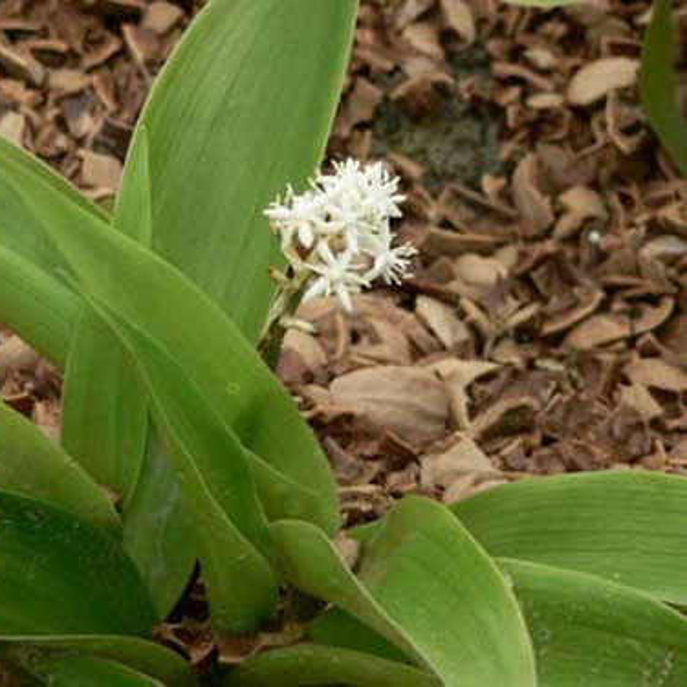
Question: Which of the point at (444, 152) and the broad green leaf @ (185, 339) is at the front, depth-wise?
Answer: broad green leaf @ (185, 339)

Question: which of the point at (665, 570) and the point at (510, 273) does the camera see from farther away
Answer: point at (510, 273)

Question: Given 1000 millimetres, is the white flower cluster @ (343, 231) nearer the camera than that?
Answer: yes

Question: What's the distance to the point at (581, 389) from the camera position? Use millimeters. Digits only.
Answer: 765

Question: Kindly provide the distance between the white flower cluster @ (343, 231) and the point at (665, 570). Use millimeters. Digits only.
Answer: 113

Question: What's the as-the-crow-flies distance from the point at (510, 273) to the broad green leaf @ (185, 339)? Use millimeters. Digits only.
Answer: 260

